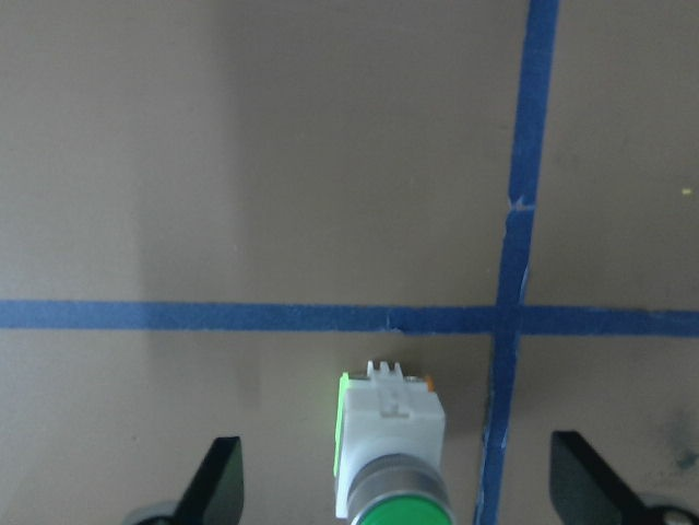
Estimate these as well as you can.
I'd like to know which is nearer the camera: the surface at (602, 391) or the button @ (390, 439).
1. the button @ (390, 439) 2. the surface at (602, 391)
1
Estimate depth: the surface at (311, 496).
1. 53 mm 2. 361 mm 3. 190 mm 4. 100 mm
3
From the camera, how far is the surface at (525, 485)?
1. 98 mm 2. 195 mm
2
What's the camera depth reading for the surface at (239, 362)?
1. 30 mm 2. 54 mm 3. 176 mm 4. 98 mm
3
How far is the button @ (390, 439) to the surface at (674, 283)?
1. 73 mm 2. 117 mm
2
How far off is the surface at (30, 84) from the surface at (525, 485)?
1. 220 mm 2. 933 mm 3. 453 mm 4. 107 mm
1
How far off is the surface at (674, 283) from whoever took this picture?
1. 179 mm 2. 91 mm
1
